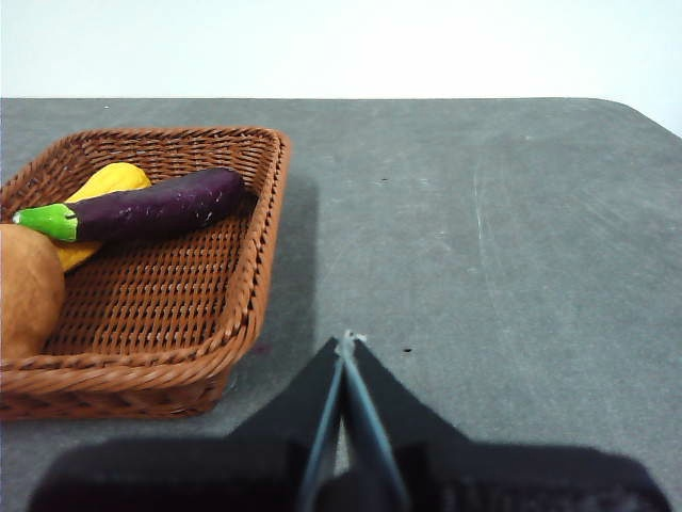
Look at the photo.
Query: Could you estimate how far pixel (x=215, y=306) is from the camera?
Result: 30.3 cm
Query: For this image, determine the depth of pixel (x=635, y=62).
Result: 67.8 cm
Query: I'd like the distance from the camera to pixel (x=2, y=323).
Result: 22.2 cm
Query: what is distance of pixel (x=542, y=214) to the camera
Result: 42.8 cm
